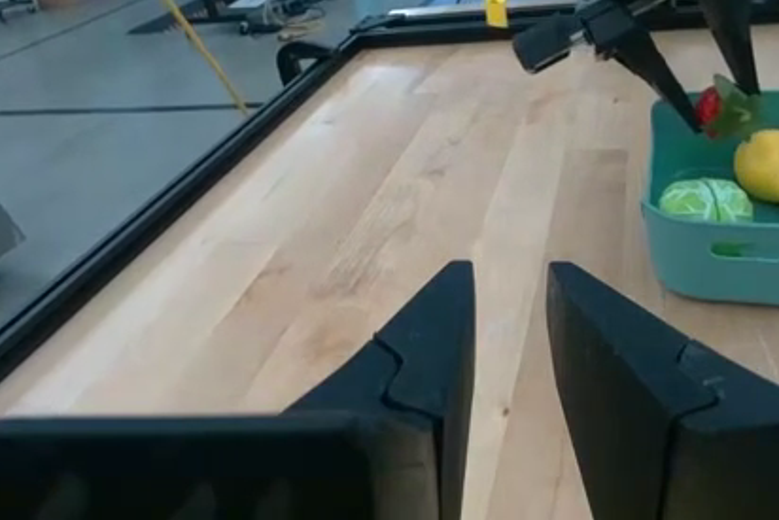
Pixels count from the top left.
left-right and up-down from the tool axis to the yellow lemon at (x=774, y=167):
right by 0.18m, then down by 0.06m
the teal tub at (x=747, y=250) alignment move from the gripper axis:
right by 0.13m, then down by 0.08m
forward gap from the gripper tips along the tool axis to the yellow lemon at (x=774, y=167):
0.26m
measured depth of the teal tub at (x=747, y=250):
0.30m
